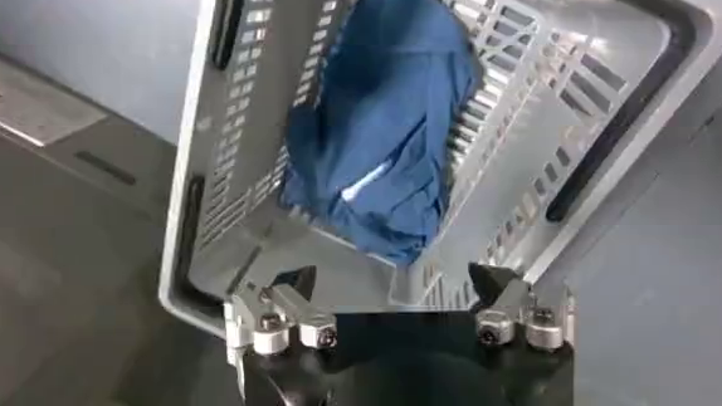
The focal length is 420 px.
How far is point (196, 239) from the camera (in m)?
0.38
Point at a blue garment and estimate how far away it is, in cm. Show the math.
Pixel: (400, 76)
Edge pixels: (331, 226), (456, 20)
Apparent size = √((456 - 331)² + (226 - 20)²) = 241 px
True size ≈ 27.3 cm
Depth = focal length · true size / apparent size = 420 · 27.3 / 241 = 47.6 cm
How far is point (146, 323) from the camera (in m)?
0.39
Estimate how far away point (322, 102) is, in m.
0.47
